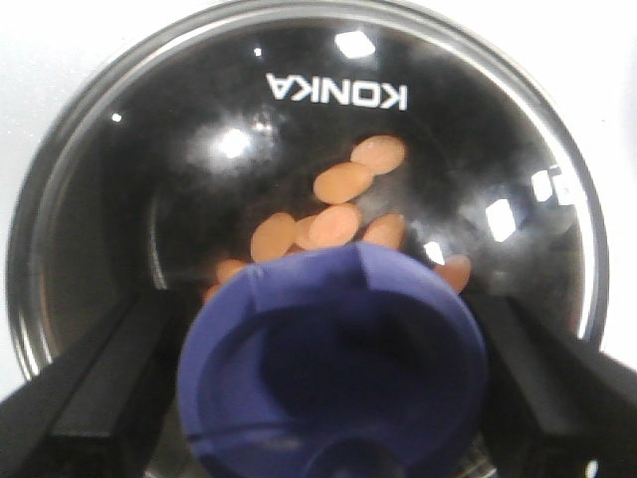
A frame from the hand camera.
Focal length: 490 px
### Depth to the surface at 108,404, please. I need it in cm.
6.3 centimetres

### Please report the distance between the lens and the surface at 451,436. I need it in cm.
7.7 centimetres

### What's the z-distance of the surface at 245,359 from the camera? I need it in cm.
7.3 centimetres

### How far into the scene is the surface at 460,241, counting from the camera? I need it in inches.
8.8 inches

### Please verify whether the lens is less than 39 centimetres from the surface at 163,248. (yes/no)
yes

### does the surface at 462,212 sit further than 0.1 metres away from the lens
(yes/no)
yes

